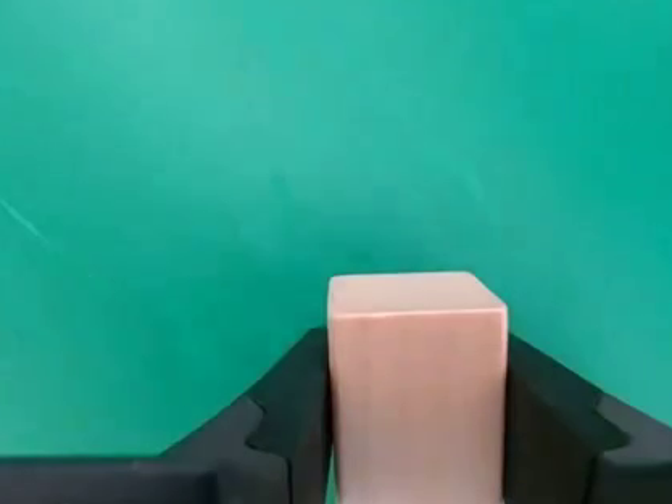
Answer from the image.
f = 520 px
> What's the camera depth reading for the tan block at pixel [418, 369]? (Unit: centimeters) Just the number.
7.9
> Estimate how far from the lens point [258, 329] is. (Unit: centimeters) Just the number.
12.4
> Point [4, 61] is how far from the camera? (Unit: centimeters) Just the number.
12.9
